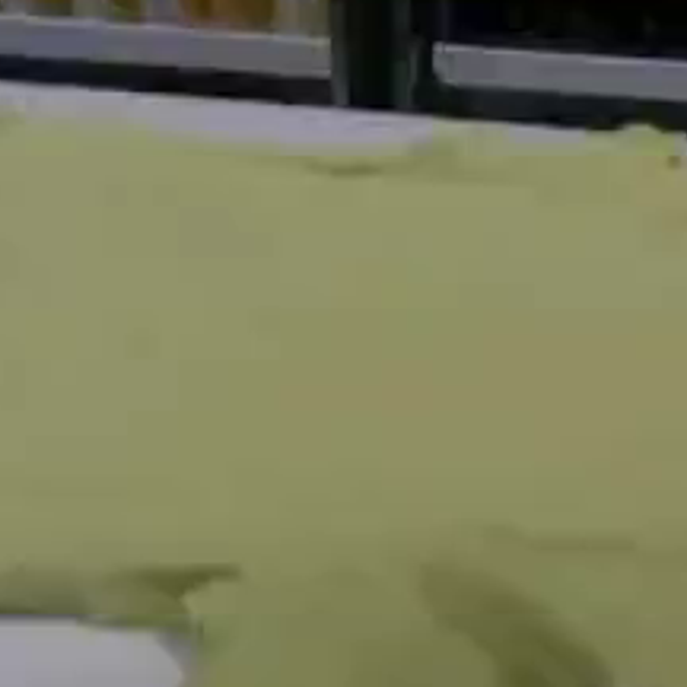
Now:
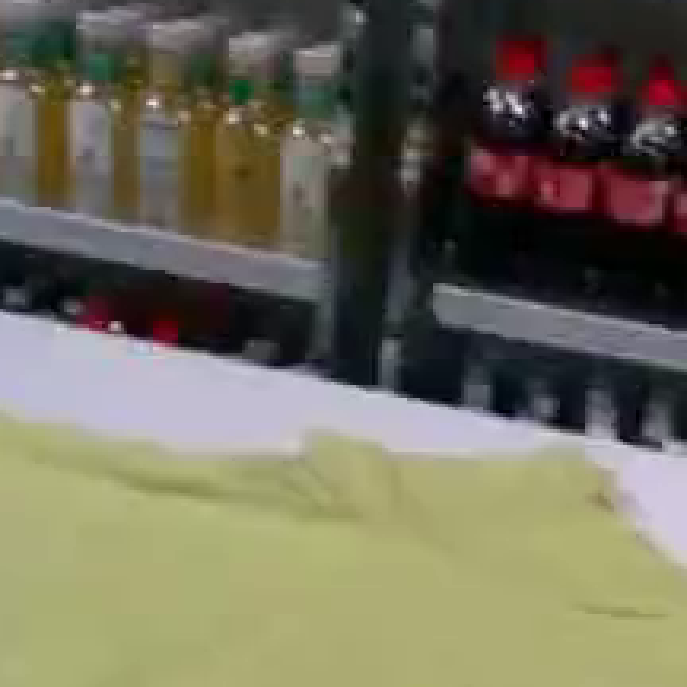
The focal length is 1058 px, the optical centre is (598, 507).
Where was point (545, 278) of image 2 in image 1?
[537, 25]
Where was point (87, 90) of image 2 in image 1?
out of view
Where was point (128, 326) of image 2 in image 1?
hidden
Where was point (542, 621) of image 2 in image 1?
[619, 256]
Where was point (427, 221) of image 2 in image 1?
out of view
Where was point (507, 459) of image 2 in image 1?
[560, 153]
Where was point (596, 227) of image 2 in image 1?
out of view
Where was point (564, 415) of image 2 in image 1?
hidden
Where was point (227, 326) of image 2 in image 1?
hidden
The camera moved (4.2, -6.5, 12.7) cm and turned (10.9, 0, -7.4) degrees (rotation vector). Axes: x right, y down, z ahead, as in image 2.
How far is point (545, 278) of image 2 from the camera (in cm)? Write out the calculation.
In image 1: (537, 25)
Lens distortion: small
Corrected for the turn = (537, 25) rotated by (-10.9, 0, 7.4) degrees = (587, 247)
Parallax in x = 587 - 545 = 42 px
Pixels from centre = 587 - 598 = -11 px
Depth = (focal length · move right - pixels from centre · move ahead) / parallax = (1058 · 4.2 - (-11) · 12.7) / 42 = (4443.6 - (-139.7)) / 42 = 4583.3 / 42 = 109.1 cm
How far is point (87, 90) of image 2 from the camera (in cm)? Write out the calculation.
In image 1: out of view, so can't triangulate
Depth by eye ≈ 104.0 cm
